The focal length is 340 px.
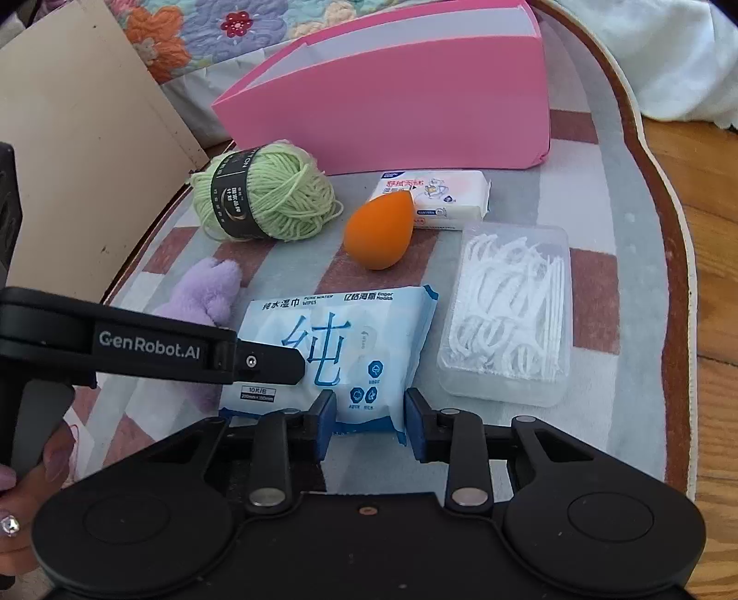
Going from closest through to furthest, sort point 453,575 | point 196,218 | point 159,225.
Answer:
point 453,575 < point 196,218 < point 159,225

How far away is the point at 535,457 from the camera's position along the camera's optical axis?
2.67 inches

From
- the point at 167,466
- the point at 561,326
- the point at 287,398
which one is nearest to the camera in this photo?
the point at 167,466

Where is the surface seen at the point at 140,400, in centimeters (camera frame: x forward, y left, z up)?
(23.3, 18.5, -6.5)

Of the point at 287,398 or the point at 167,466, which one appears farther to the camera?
the point at 287,398

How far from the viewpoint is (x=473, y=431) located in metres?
0.084

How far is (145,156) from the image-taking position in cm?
37.2

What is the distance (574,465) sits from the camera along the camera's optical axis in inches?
2.41

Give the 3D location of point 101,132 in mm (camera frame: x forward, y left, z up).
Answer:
(298, 349, 248)

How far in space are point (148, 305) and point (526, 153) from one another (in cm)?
36.7

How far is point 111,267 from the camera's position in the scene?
0.366 m

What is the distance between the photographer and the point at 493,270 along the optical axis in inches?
6.33

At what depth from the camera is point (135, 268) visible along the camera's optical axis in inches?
14.08

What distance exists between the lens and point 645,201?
0.182 meters

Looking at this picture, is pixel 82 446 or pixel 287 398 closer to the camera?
pixel 287 398

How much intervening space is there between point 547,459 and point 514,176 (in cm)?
23.0

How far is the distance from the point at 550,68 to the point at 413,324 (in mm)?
354

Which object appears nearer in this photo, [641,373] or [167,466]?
[167,466]

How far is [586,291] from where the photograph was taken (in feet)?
0.549

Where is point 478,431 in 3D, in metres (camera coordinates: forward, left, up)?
(0.084, -0.029, -0.029)

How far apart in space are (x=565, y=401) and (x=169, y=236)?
43.2 cm

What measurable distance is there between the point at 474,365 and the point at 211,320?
0.173 m

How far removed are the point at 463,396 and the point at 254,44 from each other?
53.5 centimetres
